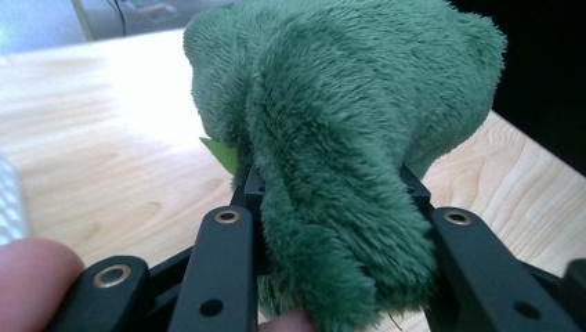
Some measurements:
[request] How far is pixel <282, 249> from where the picture was taken (centimeters)? Answer in JSON.
[reply] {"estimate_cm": 7}
[request] How far is pixel <249, 257> from where the picture was taken (centimeters)? Answer in JSON.
[reply] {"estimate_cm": 6}
[request] How far is pixel <520, 198> from where the picture was taken (centimeters)? Answer in JSON.
[reply] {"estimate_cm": 28}
[request] How far is pixel <51, 103> from where the picture was taken (centimeters)? Answer in JSON.
[reply] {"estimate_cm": 28}
[request] How far is pixel <79, 137> from where the picture was taken (centimeters)? Answer in JSON.
[reply] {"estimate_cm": 26}
[request] How far is pixel <57, 150> from where the picture was taken (centimeters)? Answer in JSON.
[reply] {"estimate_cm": 24}
